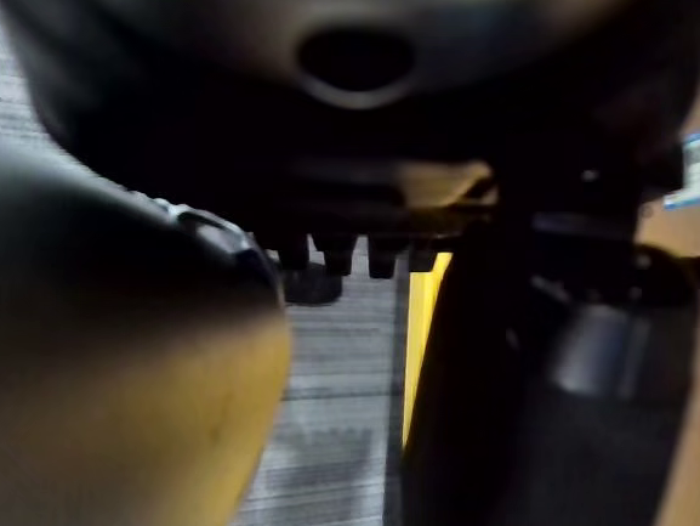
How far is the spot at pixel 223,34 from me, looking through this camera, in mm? 44 mm
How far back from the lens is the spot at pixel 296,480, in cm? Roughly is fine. 60 cm
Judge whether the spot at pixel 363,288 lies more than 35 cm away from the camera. Yes
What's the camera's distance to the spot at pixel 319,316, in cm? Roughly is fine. 62 cm
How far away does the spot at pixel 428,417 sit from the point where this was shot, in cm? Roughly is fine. 6 cm
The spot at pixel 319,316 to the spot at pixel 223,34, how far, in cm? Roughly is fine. 59 cm
